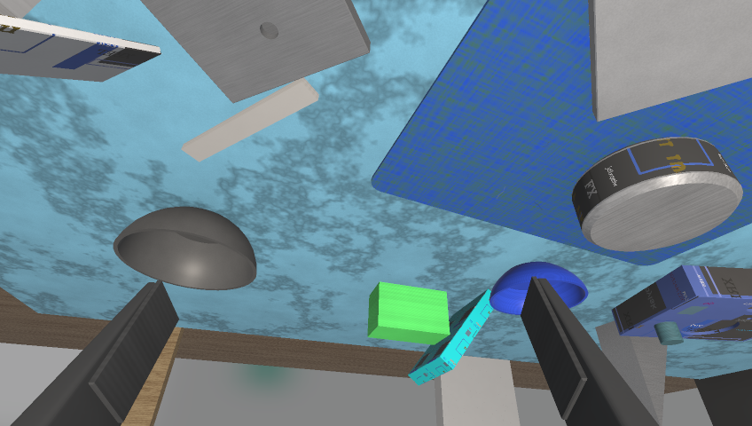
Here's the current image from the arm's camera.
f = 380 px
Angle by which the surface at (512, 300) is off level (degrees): 57
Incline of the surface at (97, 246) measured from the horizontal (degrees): 0
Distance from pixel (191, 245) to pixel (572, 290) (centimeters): 36.7
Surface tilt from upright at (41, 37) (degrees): 42
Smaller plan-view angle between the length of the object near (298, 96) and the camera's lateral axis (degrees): 32
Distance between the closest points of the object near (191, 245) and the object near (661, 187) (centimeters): 24.0
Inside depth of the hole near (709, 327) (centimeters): 0.3
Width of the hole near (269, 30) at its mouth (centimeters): 0.8
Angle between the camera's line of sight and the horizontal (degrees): 34
